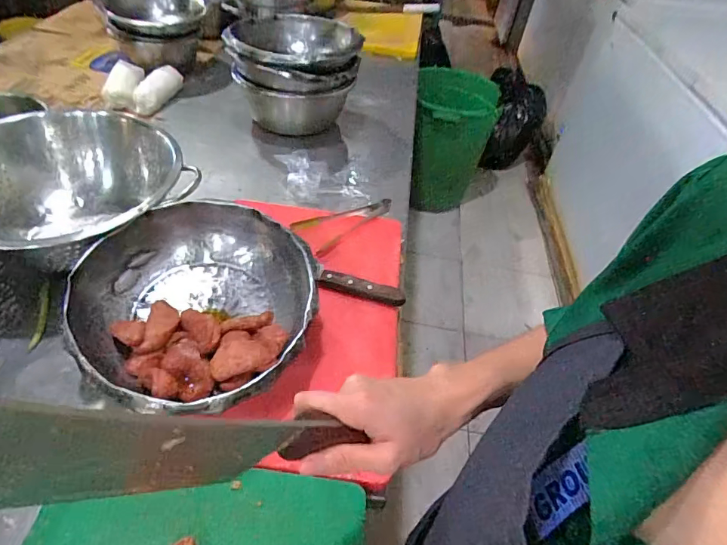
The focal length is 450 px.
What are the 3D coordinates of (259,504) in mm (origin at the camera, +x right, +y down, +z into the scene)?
(-98, 218, 413)

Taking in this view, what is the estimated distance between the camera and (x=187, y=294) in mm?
606

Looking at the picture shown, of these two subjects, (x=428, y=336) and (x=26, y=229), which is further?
(x=428, y=336)

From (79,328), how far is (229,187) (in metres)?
0.43

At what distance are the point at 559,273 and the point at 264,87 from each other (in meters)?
1.98

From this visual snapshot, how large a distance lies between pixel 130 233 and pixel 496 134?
2391 mm

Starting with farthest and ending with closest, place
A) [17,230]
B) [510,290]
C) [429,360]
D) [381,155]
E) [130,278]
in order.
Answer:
[510,290], [429,360], [381,155], [17,230], [130,278]

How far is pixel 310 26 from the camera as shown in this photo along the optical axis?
3.430ft

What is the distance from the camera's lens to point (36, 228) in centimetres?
66.6

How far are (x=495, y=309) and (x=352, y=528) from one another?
1.98m

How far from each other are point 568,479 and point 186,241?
1.799 ft

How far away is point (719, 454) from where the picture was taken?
159 mm

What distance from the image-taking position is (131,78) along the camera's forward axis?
1.04 m

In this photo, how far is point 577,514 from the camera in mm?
191

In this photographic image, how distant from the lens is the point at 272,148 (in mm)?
967

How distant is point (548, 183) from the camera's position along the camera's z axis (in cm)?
253.2

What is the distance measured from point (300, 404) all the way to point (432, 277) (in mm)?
2126

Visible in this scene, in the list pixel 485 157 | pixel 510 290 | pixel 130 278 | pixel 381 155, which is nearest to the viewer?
pixel 130 278

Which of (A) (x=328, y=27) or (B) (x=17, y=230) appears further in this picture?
(A) (x=328, y=27)

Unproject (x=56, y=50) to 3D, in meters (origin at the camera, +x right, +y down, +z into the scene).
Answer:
(-0.833, -0.602, 1.168)

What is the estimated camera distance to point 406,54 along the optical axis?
1.53 m

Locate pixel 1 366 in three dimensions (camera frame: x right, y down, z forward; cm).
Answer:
(-44.4, 11.6, 52.3)

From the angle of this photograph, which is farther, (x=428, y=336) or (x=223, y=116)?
(x=428, y=336)
